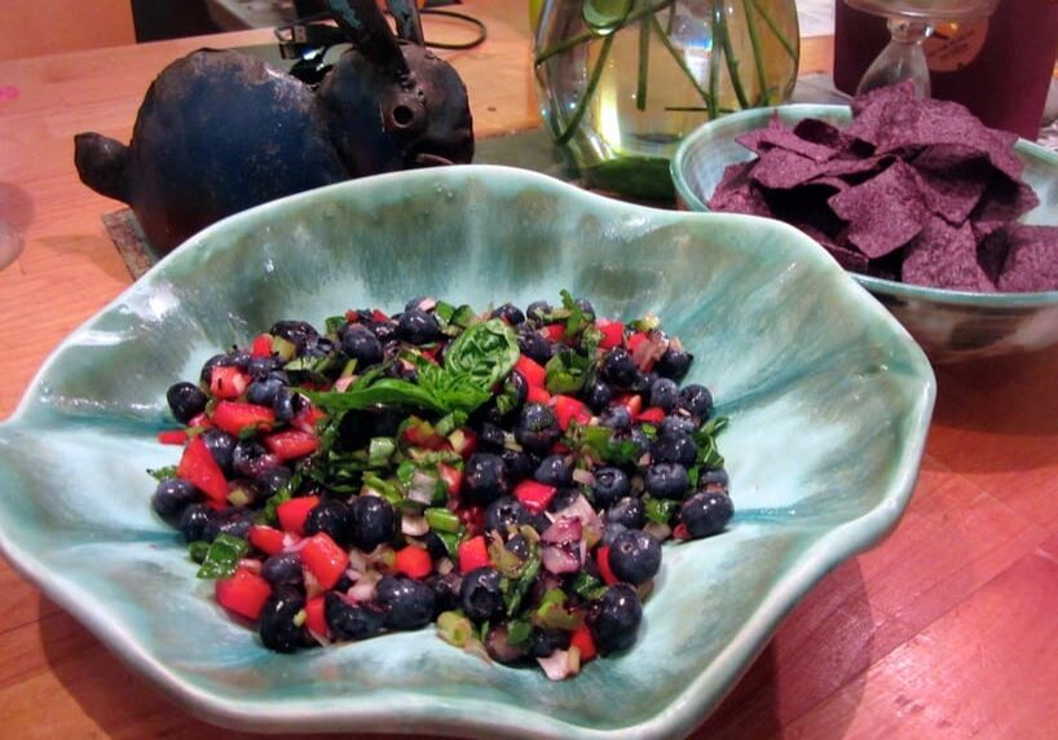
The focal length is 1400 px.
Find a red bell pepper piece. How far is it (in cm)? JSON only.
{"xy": [202, 470], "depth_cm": 32.3}
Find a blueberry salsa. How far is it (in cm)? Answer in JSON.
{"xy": [446, 478], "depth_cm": 31.8}
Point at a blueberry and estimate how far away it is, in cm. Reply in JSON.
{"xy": [616, 619], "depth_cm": 28.3}
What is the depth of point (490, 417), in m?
0.330
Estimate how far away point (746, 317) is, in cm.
35.8
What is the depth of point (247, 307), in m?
0.375
